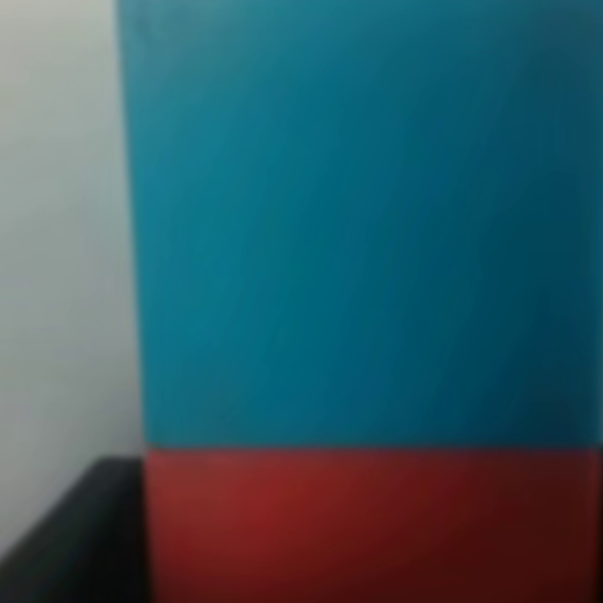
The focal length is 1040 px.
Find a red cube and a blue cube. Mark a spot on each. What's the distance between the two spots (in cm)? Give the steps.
Red cube: at (373, 548), depth ~ 10.1 cm
Blue cube: at (368, 205), depth ~ 9.3 cm
Difference across the image ~ 3.3 cm
Depth difference = 10.1 - 9.3 = 0.8 cm
Total distance = sqrt(difference across the image**2 + depth difference**2) = sqrt(3.3**2 + 0.8**2) = 3.4 cm
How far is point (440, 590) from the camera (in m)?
0.102
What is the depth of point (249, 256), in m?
0.094
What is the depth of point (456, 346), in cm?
9.7
